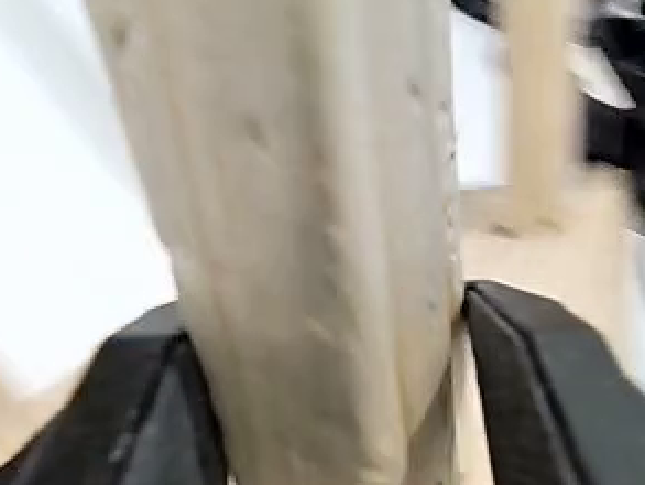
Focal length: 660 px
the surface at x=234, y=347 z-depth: 7.7 cm.
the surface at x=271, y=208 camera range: 6.8 cm.
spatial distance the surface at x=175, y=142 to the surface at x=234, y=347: 2.3 cm.
